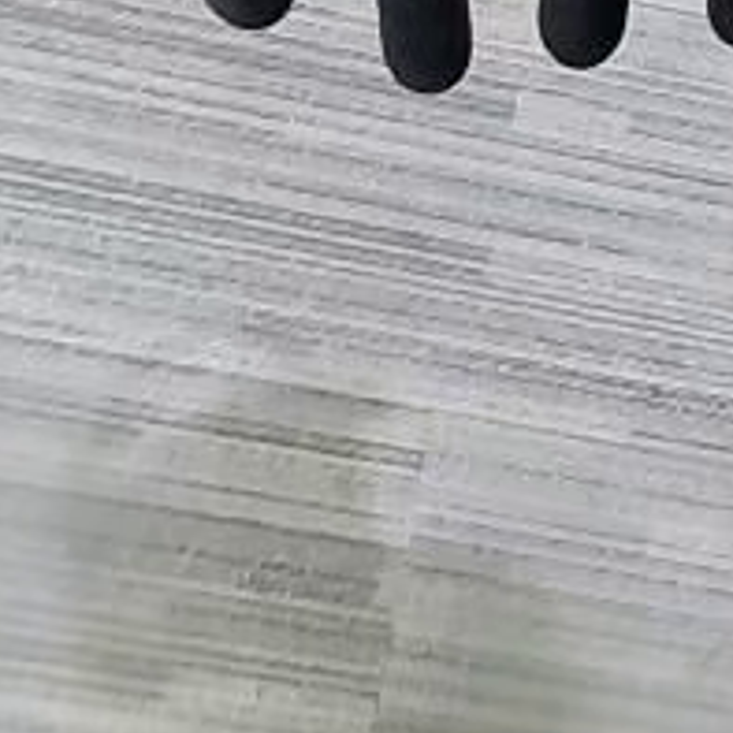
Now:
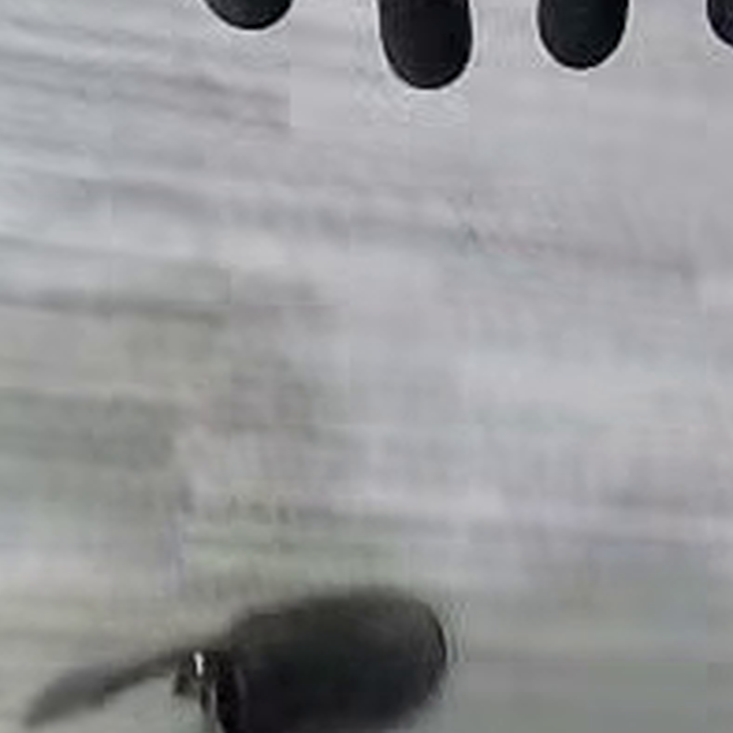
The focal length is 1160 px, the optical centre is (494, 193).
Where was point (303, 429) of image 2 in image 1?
[498, 579]
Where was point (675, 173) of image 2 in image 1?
out of view
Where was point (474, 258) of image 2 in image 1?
[663, 422]
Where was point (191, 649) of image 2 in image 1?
out of view
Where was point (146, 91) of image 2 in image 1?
[369, 250]
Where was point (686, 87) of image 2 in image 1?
out of view
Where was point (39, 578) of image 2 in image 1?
[251, 705]
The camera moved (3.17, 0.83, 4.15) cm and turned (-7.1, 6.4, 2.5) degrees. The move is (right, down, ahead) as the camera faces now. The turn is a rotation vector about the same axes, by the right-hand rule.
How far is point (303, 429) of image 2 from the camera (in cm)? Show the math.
Match in image 1: (498, 579)
Lens distortion: small
Corrected for the turn = (498, 579) rotated by (7.1, -6.4, -2.5) degrees = (383, 429)
Parallax in x = 383 − 303 = 80 px
Pixels from centre = 383 − 494 = -111 px
Depth = (focal length × move right − pixels from centre × move ahead) ÷ parallax = (1160 × 3.17 − (-111) × 4.15) ÷ 80 = (3677.2 − (-460.65)) ÷ 80 = 4137.85 ÷ 80 = 51.7 cm
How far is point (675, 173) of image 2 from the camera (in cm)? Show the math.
Match in image 1: out of view, so can't triangulate
Depth by eye ≈ 58.0 cm
